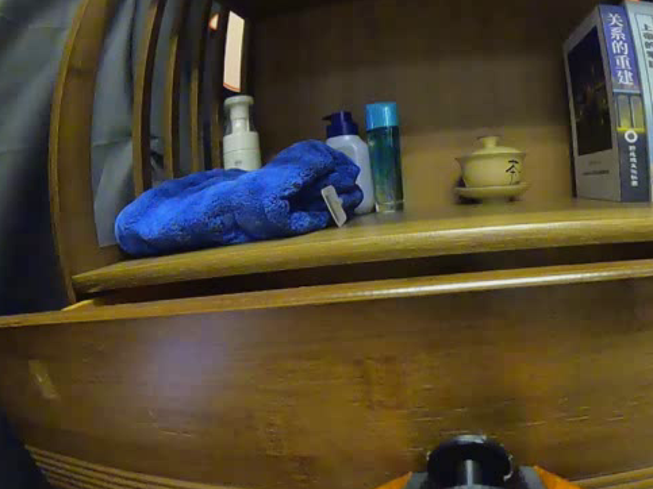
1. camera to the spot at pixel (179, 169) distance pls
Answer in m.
0.459
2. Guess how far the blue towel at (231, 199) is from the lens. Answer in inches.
12.1
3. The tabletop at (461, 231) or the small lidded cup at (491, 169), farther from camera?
small lidded cup
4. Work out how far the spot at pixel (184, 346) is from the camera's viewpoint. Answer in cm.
15.2
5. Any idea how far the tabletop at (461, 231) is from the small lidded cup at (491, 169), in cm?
28.4
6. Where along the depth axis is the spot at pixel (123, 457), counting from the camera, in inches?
6.9
